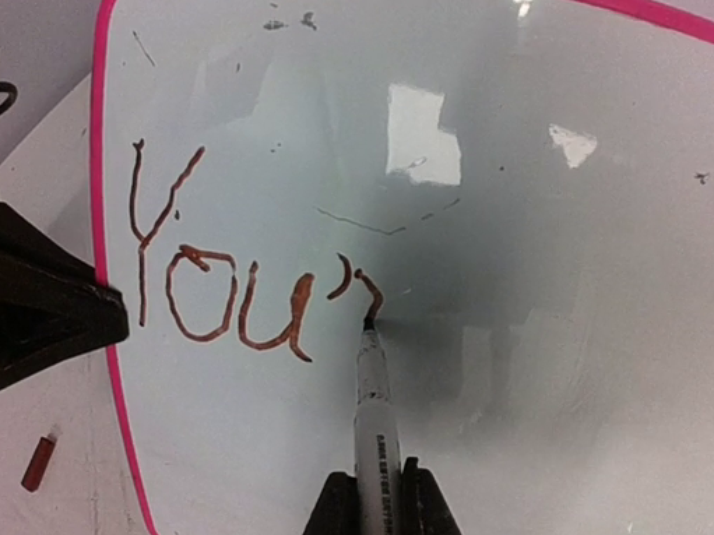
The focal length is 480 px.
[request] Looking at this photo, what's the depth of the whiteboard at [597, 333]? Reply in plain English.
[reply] Measured from the camera, the whiteboard at [597, 333] is 0.126 metres away.
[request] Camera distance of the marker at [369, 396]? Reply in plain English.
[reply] From where the picture was taken, the marker at [369, 396] is about 0.113 metres away.
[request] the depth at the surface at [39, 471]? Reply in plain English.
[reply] The distance from the camera to the surface at [39, 471] is 0.283 metres.
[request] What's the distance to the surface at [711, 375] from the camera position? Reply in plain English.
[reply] The surface at [711, 375] is at a depth of 0.119 metres.
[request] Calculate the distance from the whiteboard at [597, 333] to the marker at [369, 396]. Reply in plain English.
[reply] The distance separating the whiteboard at [597, 333] and the marker at [369, 396] is roughly 0.069 metres.
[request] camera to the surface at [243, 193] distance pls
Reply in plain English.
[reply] From the viewpoint of this photo, the surface at [243, 193] is 0.143 metres away.
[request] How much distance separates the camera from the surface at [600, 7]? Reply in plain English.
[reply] The distance from the camera to the surface at [600, 7] comes out to 0.097 metres.
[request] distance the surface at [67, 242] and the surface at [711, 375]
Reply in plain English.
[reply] From the surface at [67, 242] to the surface at [711, 375] it is 0.479 metres.
